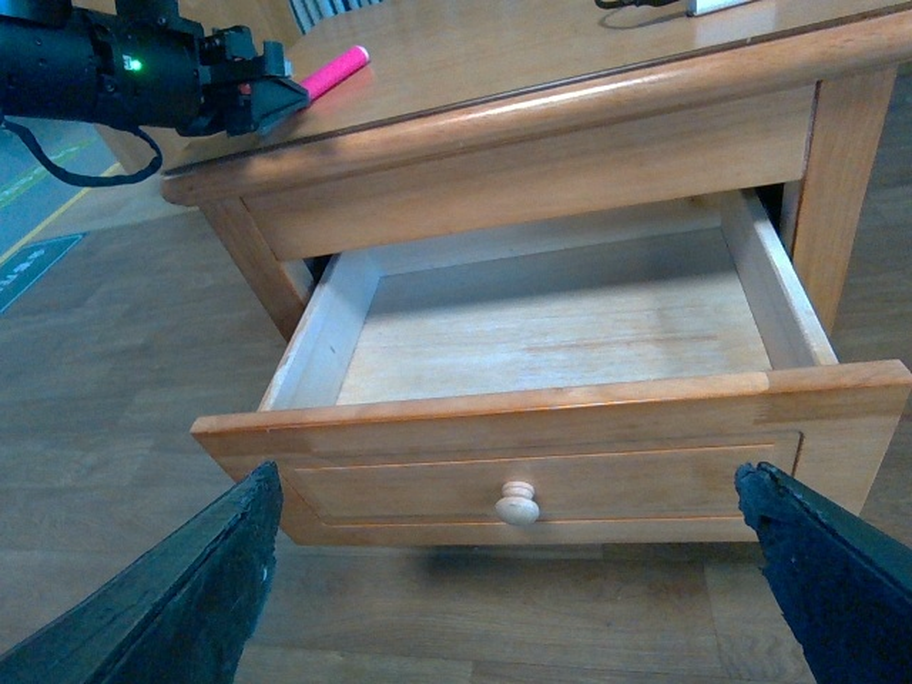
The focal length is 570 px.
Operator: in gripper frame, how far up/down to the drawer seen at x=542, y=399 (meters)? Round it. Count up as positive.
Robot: -0.09
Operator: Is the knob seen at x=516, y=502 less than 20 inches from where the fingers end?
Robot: yes
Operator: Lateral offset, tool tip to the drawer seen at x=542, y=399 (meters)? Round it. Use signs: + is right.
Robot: +0.03
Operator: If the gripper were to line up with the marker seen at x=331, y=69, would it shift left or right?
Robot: left
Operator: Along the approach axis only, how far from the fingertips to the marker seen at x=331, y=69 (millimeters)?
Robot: 421
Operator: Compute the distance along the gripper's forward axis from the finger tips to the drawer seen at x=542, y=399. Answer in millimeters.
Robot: 155
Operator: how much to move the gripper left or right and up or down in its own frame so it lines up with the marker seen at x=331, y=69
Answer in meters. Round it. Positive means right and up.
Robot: -0.11, +0.04
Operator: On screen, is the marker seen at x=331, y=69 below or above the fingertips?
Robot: above
